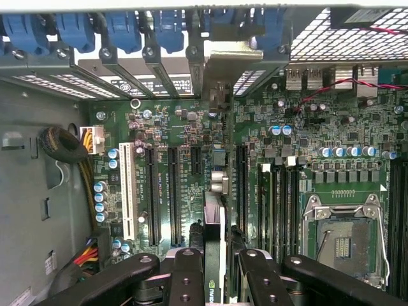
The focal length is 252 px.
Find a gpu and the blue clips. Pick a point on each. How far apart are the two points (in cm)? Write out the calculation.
Gpu: at (214, 255), depth ≈ 12.9 cm
Blue clips: at (122, 29), depth ≈ 10.1 cm
Difference in the image plane ≈ 11.0 cm
Depth difference = 12.9 - 10.1 = 2.8 cm
Total distance = √(difference in the image plane² + depth difference²) = √(11.0² + 2.8²) = 11.4 cm
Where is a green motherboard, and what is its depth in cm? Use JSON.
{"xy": [318, 121], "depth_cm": 21.5}
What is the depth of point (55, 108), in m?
0.18
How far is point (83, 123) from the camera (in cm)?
22.6
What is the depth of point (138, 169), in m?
0.23
